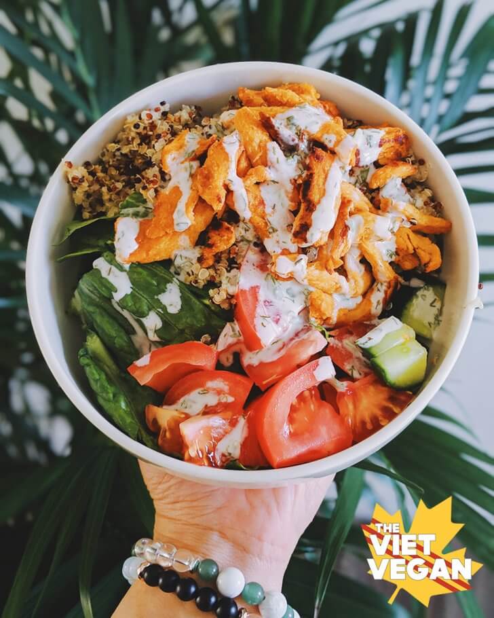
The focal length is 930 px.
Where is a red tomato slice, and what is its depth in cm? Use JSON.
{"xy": [300, 419], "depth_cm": 36.5}
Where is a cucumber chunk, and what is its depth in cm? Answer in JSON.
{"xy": [425, 310], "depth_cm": 37.7}
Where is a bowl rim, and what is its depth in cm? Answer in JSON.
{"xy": [280, 472], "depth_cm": 34.3}
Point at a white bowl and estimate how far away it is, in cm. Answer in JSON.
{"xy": [213, 96], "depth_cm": 40.7}
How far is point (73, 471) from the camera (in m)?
0.451
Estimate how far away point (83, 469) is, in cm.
45.1
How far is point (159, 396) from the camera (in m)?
0.387
